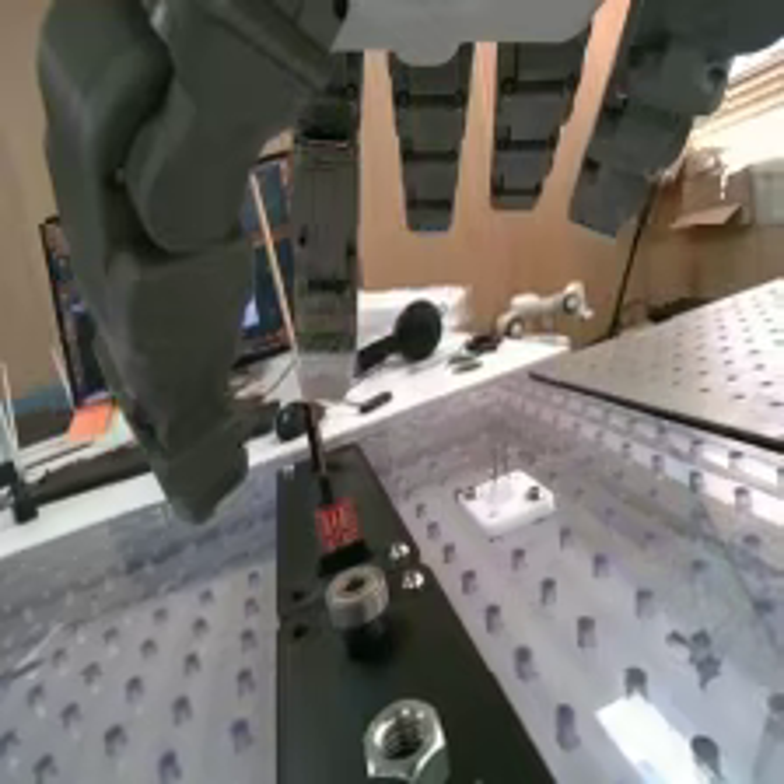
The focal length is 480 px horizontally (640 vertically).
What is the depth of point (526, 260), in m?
2.805
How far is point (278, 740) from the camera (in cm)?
15.0
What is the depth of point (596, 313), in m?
2.992
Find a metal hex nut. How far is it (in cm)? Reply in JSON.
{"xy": [407, 740], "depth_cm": 11.4}
